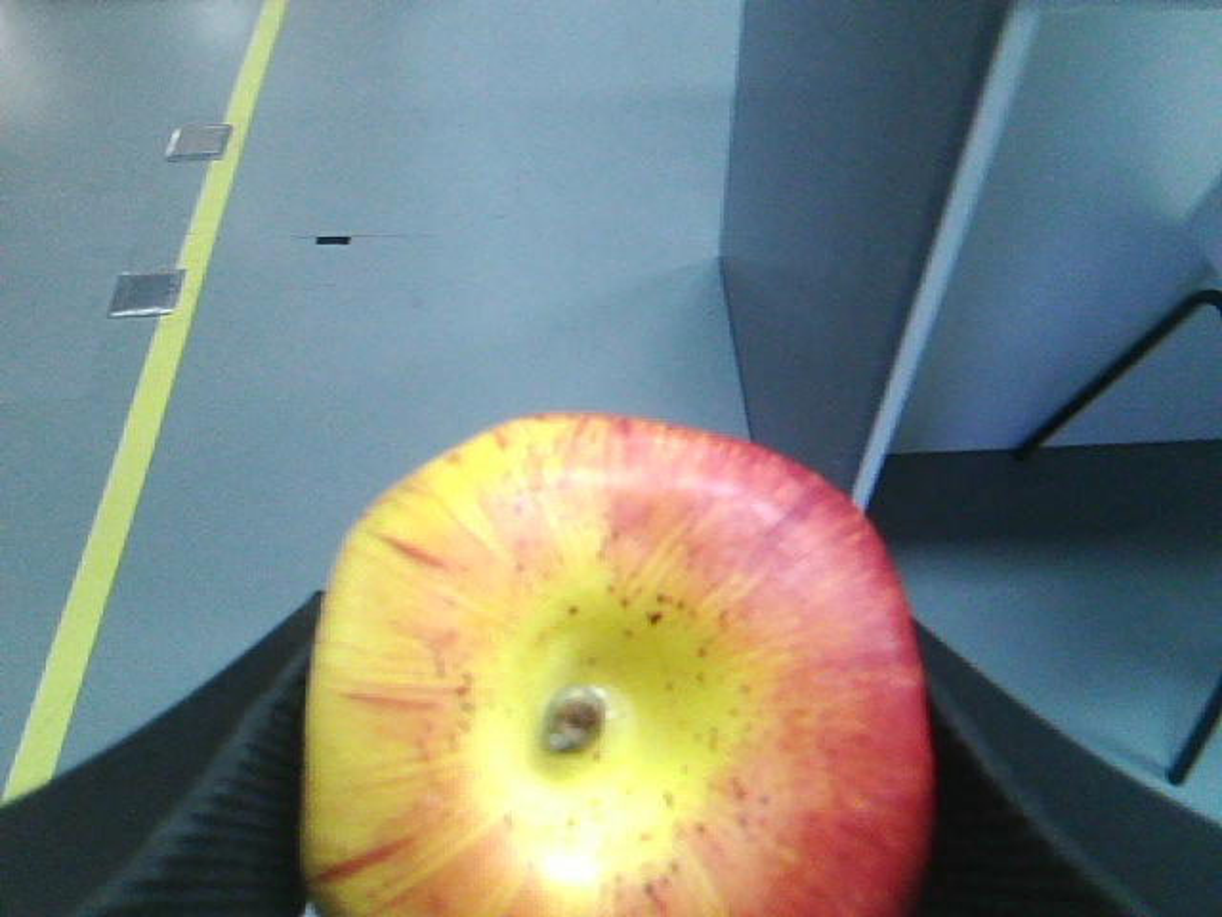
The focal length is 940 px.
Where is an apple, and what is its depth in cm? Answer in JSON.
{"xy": [617, 682], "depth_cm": 10.3}
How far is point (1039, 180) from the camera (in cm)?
106.0
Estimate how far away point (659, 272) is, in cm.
174.3
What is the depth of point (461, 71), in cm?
216.2
